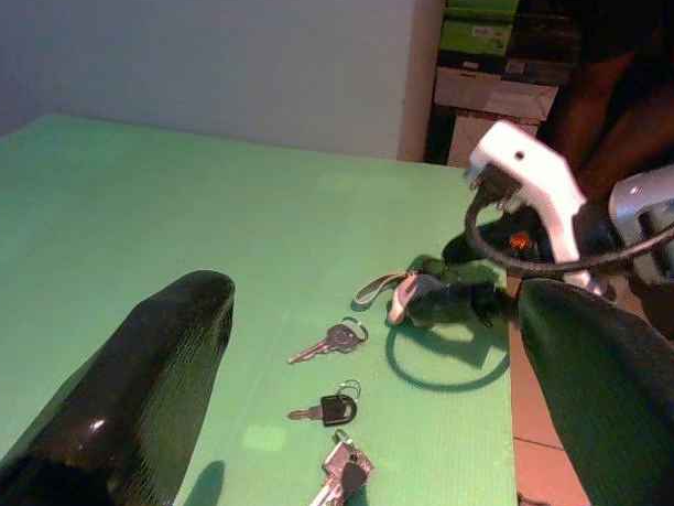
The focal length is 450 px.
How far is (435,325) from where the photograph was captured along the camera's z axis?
1.078ft

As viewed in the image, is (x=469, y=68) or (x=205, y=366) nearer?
(x=205, y=366)

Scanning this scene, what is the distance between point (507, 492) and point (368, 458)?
0.077 metres

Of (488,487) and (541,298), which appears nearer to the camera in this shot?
(541,298)

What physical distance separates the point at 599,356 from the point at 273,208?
0.376m

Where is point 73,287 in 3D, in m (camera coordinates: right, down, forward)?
(-0.205, 0.027, 0.347)

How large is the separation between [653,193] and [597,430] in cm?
20.8

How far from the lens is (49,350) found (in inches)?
11.92

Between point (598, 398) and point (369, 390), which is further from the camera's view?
point (369, 390)

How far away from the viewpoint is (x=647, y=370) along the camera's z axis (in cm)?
6.4

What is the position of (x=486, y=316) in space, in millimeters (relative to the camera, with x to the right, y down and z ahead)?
(107, 46, 317)

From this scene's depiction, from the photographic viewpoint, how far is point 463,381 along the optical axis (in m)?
0.289

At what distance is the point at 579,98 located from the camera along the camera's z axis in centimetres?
95.1

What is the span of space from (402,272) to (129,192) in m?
0.283

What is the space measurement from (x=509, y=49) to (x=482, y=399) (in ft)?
2.781

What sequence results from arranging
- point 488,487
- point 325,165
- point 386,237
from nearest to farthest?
point 488,487, point 386,237, point 325,165

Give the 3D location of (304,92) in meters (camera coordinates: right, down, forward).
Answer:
(-0.036, -0.183, 0.510)

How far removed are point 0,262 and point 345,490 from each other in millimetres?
329

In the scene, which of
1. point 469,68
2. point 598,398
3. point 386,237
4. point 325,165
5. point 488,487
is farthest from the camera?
point 469,68

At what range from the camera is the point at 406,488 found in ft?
0.785

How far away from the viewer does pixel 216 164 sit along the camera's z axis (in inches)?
19.20

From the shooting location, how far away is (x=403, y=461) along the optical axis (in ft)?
0.821

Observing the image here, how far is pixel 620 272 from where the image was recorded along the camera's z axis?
0.246 metres
